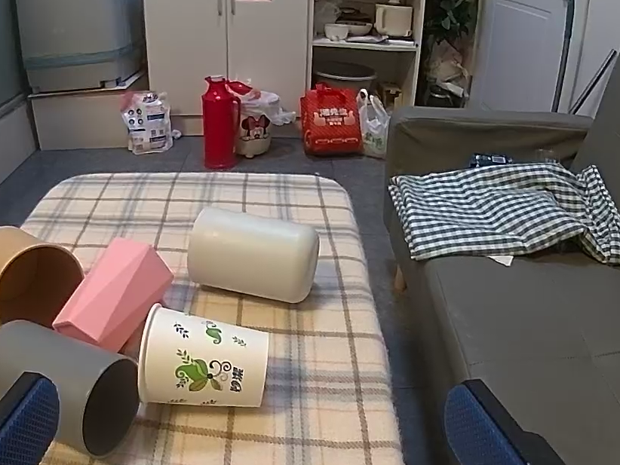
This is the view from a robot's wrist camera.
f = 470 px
Prompt: Estimate the physical length of the white printed paper cup at (193, 359) from the picture.
Response: 0.082 metres

Prompt: What is the true 3D distance from the brown paper cup at (26, 277) to the pink hexagonal cup at (130, 277)?
Response: 0.121 metres

Prompt: Give me the width of the white printed paper cup at (193, 359), please.
Response: 0.057 metres

Prompt: distance camera the pink hexagonal cup at (130, 277)
Response: 0.356 metres

Prompt: Which of the two, the brown paper cup at (26, 277) or the white printed paper cup at (193, 359), is further from the camera?
Response: the brown paper cup

